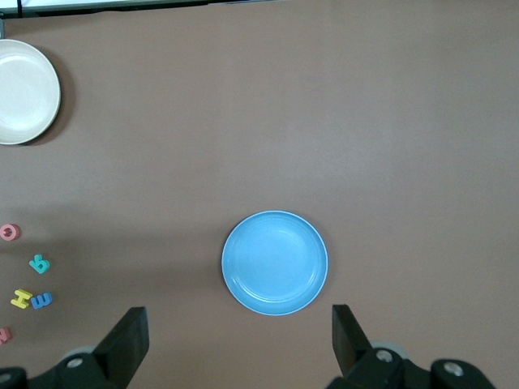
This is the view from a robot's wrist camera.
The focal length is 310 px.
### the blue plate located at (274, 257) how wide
Close to 19.5 cm.

